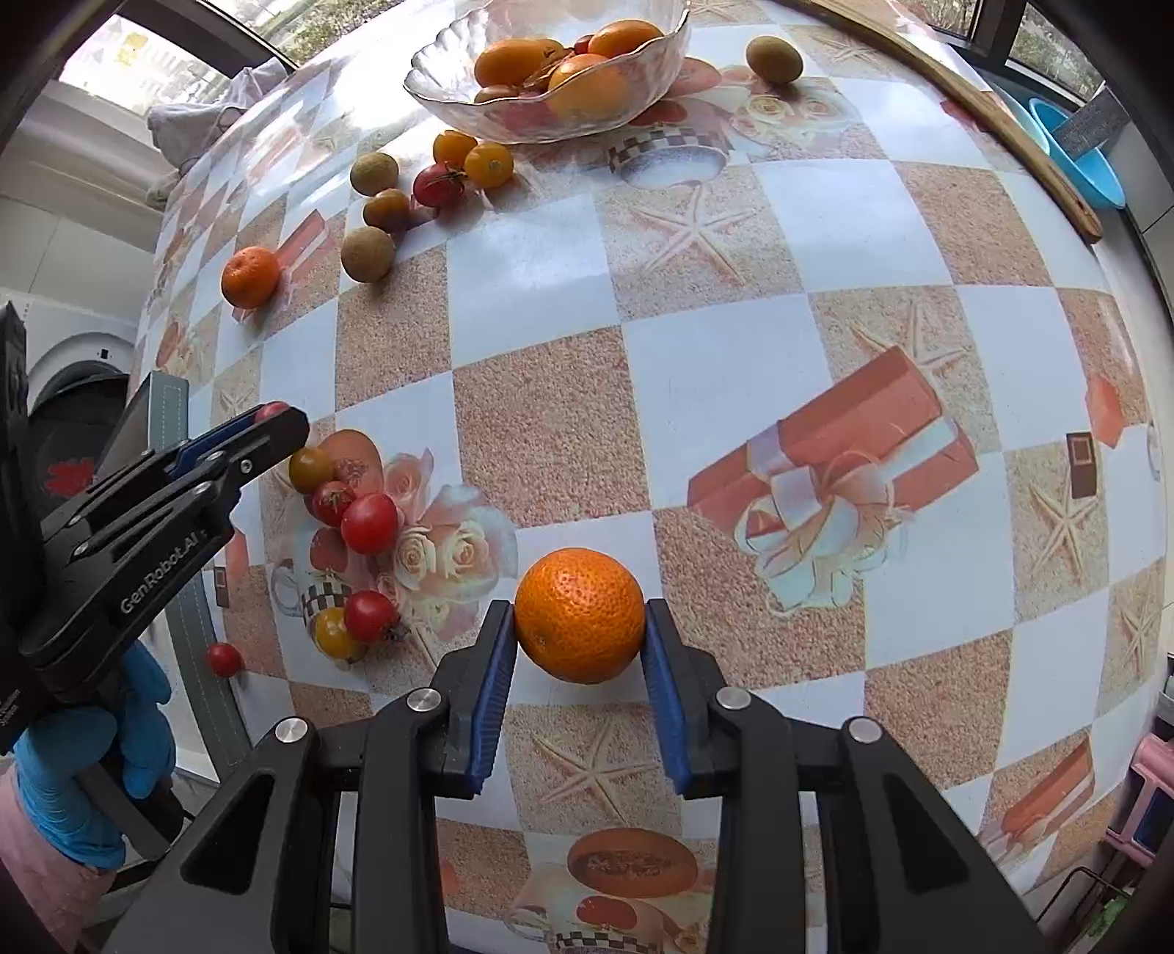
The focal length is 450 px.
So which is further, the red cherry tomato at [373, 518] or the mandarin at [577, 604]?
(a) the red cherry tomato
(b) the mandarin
(a)
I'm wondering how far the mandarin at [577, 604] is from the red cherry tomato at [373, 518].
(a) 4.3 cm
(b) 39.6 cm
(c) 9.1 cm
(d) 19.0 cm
(c)
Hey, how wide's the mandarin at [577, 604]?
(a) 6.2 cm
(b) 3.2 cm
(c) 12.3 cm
(b)
